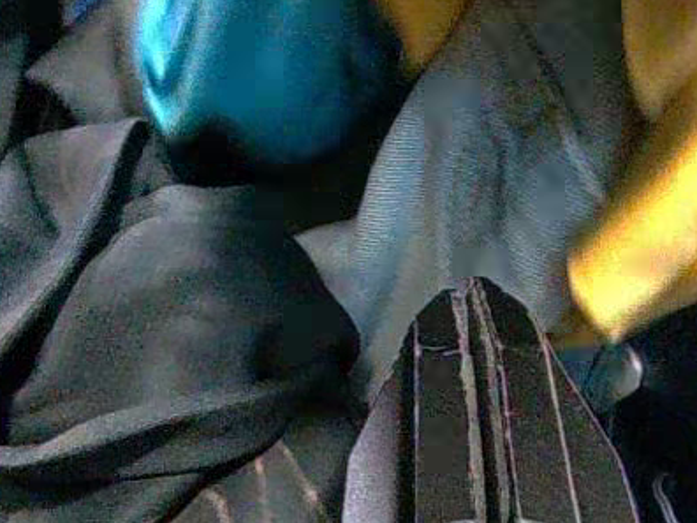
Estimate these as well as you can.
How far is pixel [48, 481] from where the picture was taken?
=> 11.3 centimeters
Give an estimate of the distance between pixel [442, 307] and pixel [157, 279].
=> 6.5 centimeters
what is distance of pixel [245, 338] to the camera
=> 12.0 centimeters
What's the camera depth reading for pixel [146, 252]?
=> 13.9 centimeters
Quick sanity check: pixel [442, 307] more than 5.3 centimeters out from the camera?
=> yes
